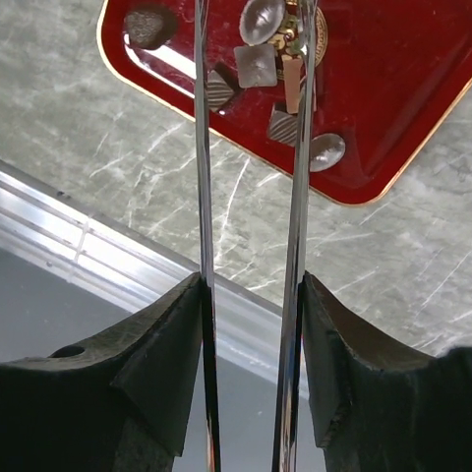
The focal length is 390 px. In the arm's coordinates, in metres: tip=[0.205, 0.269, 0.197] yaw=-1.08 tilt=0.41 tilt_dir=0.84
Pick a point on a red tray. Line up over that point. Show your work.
Red tray: at (401, 59)
Where the gripper would land: (295, 153)
Error right in the image ≈ 0.072 m
Error up in the image ≈ 0.067 m
Image right, in the arm's axes = (cos(yaw), sin(yaw)) = (cos(-1.08), sin(-1.08)) = (0.471, -0.882)
Image up, in the arm's axes = (-sin(yaw), cos(yaw)) = (0.882, 0.471)
Move = error right × image right + error up × image up = 0.072 × (0.471, -0.882) + 0.067 × (0.882, 0.471) = (0.093, -0.032) m
Target = tip + move = (0.205, 0.269) + (0.093, -0.032) = (0.298, 0.237) m
Length of the move = √(0.093² + (-0.032)²) = 0.098 m
Lined up before moving (within 0.02 m)? 0.098 ≥ 0.02, so no
